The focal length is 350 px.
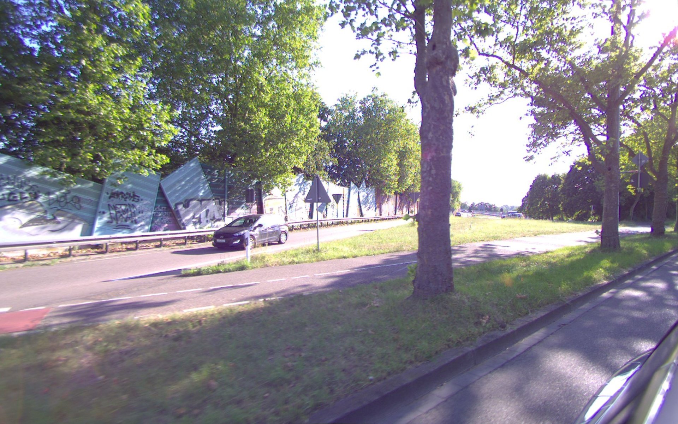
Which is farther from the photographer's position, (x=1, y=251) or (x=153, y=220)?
(x=153, y=220)

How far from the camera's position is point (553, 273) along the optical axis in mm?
7163

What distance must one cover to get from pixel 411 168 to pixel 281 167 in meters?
39.2

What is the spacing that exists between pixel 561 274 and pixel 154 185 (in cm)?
1684

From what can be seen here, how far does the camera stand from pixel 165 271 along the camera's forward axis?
9417mm

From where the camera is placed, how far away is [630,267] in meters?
8.52

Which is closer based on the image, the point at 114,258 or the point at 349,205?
the point at 114,258

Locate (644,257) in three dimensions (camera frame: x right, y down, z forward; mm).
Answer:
(9149, 1392, 10351)

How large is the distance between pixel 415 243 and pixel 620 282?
28.2 ft

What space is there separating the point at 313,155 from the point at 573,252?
26.2 metres

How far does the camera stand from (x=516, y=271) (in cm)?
822

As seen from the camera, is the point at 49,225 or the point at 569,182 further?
the point at 569,182

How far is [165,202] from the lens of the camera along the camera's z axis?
1793 cm

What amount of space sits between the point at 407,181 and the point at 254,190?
127 feet

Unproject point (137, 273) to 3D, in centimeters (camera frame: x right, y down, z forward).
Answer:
(-520, 165, 925)

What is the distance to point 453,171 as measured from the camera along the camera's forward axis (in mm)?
4886

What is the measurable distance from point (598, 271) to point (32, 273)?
45.2ft

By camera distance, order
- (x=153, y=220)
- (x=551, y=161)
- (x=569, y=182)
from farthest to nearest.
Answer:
(x=569, y=182) → (x=551, y=161) → (x=153, y=220)

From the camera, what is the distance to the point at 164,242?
56.4ft

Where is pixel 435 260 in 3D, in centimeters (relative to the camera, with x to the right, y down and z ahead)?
(317, 161, 1103)

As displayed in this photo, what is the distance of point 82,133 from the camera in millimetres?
13352

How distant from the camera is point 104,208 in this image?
48.8 feet

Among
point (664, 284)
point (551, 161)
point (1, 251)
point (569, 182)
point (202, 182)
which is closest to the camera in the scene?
point (664, 284)
